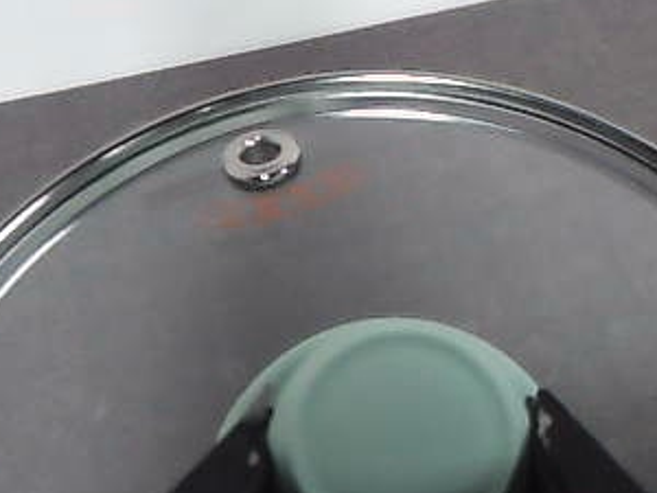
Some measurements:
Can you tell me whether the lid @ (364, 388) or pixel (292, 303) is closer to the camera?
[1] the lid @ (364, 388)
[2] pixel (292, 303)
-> [1] the lid @ (364, 388)
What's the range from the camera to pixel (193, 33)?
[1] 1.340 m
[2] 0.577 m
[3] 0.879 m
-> [2] 0.577 m
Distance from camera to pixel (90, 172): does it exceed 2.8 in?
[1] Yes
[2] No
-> [1] Yes
